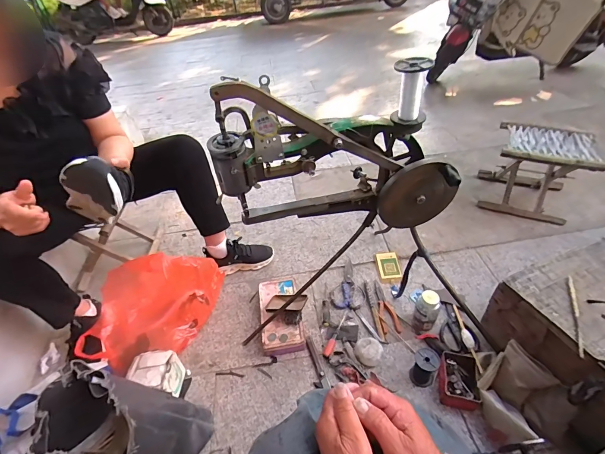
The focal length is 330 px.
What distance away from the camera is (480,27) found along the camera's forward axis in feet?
5.157

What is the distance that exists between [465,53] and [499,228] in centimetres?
114.7

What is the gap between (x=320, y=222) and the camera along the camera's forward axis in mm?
1193

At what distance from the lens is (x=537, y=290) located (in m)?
0.686

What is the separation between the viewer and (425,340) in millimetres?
865

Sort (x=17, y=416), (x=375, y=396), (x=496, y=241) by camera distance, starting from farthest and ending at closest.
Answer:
(x=496, y=241)
(x=17, y=416)
(x=375, y=396)

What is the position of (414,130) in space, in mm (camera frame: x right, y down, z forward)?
(185, -160, 540)

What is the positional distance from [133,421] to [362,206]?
0.565 meters

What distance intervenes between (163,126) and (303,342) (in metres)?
1.588

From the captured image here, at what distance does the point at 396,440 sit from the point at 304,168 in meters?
0.399

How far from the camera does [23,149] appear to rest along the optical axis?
29.15 inches

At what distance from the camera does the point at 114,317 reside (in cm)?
89.3

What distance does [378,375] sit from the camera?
820mm

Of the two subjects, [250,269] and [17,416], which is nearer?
[17,416]

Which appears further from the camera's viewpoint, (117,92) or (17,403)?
(117,92)

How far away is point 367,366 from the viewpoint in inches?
32.83

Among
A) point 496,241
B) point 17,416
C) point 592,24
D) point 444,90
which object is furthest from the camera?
point 444,90

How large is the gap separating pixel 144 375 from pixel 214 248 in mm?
390

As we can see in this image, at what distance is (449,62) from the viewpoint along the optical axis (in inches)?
69.42

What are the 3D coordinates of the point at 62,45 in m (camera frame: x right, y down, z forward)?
(-0.538, -0.407, 0.735)

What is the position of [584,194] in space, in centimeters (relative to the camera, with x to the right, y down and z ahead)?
(81.0, -9.2, 94.2)

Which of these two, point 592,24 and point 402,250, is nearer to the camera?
point 402,250

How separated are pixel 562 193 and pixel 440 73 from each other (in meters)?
1.120
